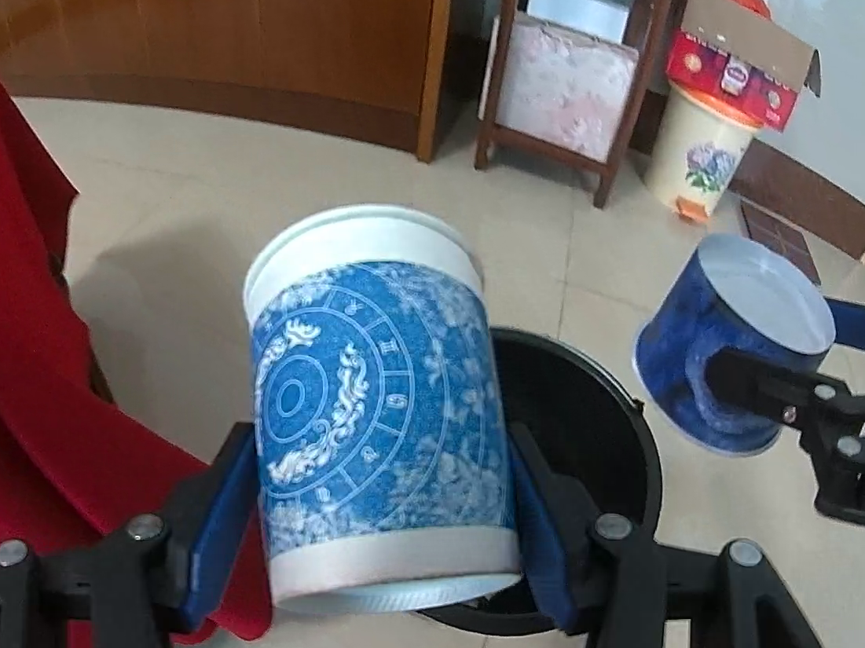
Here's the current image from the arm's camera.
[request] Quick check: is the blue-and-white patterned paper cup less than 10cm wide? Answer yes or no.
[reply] Yes.
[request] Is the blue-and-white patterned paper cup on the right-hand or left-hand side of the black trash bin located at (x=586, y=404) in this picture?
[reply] Left.
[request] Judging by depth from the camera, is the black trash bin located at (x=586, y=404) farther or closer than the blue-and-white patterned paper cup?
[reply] Farther.
